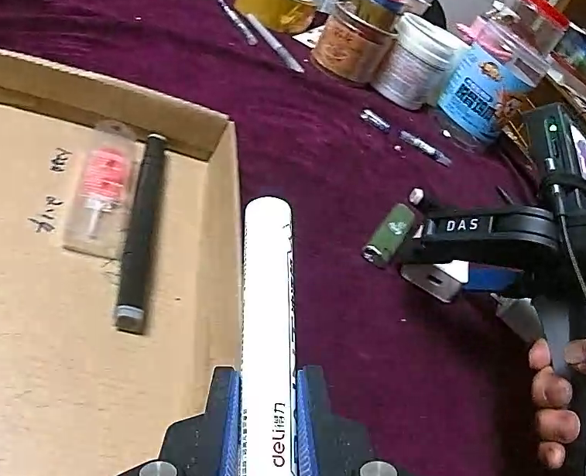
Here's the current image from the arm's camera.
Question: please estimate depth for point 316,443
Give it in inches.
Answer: 3.3 inches

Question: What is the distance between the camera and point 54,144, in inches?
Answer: 10.3 inches

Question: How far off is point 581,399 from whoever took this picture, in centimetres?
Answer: 19.1 centimetres

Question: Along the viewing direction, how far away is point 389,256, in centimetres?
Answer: 33.1 centimetres

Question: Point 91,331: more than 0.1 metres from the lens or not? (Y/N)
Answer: Y

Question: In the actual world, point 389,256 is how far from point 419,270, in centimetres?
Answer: 2.3 centimetres

